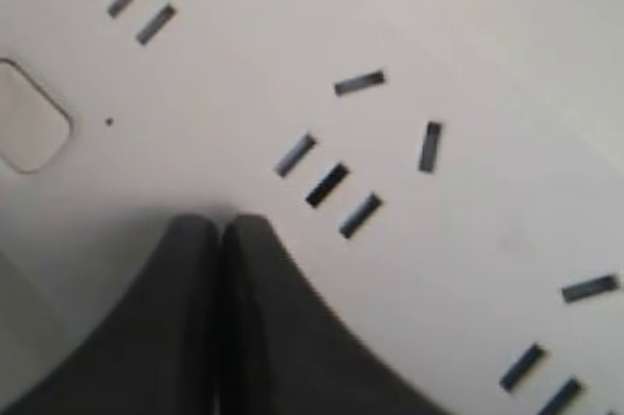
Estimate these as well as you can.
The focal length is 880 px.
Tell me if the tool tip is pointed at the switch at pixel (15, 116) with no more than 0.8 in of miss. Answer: nope
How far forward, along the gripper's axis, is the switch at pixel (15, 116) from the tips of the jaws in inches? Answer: Measured along the approach axis, the fingertips are short of the switch at pixel (15, 116) by 0.8 in.
